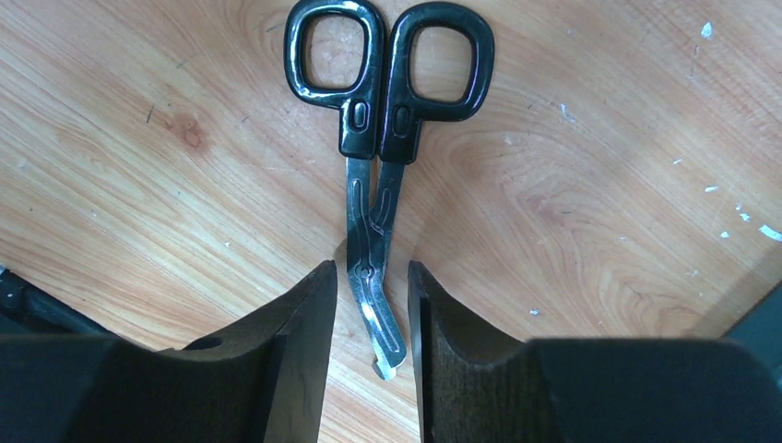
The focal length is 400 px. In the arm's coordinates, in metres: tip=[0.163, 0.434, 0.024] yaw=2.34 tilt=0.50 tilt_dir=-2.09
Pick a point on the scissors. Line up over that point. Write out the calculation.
Scissors: at (384, 110)
Going straight down, the gripper lands at: (371, 271)
Offset right in the picture ~ 0.005 m
Offset up in the picture ~ 0.059 m
Picture right, in the arm's axes = (cos(yaw), sin(yaw)) = (cos(2.34), sin(2.34)) = (-0.696, 0.718)
Picture up, in the arm's axes = (-sin(yaw), cos(yaw)) = (-0.718, -0.696)
Move = offset right * picture right + offset up * picture up = 0.005 * (-0.696, 0.718) + 0.059 * (-0.718, -0.696) = (-0.046, -0.037) m
New position = tip + move = (0.163, 0.434) + (-0.046, -0.037) = (0.117, 0.397) m
Length of the move = sqrt((-0.046)**2 + (-0.037)**2) = 0.059 m
Lined up already (within 0.02 m)? 0.059 >= 0.02, so no
